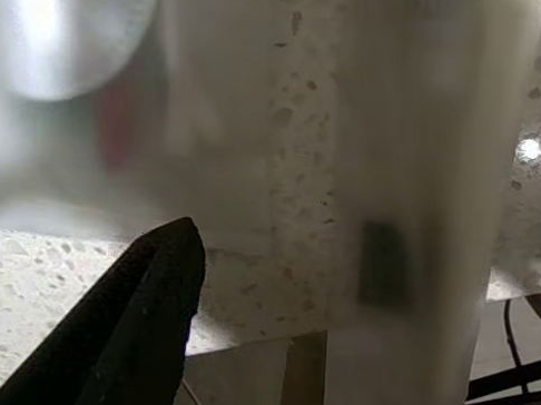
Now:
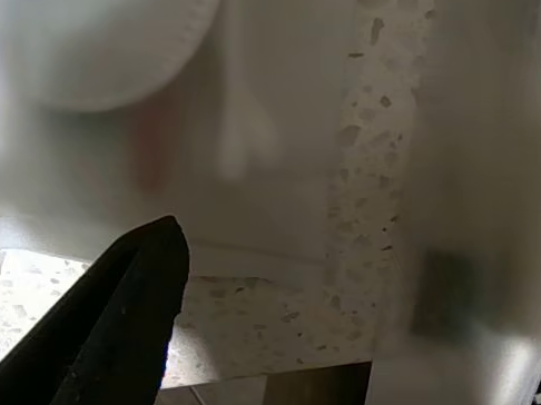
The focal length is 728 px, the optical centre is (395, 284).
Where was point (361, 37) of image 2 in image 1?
[284, 29]
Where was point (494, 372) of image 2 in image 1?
[434, 333]
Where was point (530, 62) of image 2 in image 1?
[430, 45]
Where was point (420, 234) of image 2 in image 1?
[355, 206]
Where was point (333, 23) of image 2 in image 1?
[259, 18]
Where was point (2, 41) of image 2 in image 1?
out of view
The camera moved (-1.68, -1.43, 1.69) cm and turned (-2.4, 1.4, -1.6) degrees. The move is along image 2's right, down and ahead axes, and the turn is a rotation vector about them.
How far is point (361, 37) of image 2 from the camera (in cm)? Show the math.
In image 1: (284, 29)
Lens distortion: small
Without the rotation = (284, 29) rotated by (2.4, -1.4, 1.6) degrees = (272, -10)
Parallax in x = 272 − 361 = -89 px
Pixels from centre = 272 − 395 = -123 px
Depth = (focal length × move right − pixels from centre × move ahead) / parallax = (728 × (-1.68) − (-123) × 1.69) / (-89) = (-1223.04 − (-207.87)) / (-89) = -1015.17 / (-89) = 11.4 cm
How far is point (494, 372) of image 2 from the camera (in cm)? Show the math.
In image 1: (434, 333)
Lens distortion: small
Without the rotation = (434, 333) rotated by (2.4, -1.4, 1.6) degrees = (415, 303)
Parallax in x = 415 − 494 = -79 px
Pixels from centre = 415 − 395 = 20 px
Depth = (focal length × move right − pixels from centre × move ahead) / parallax = (728 × (-1.68) − 20 × 1.69) / (-79) = (-1223.04 − 33.8) / (-79) = -1256.84 / (-79) = 15.9 cm
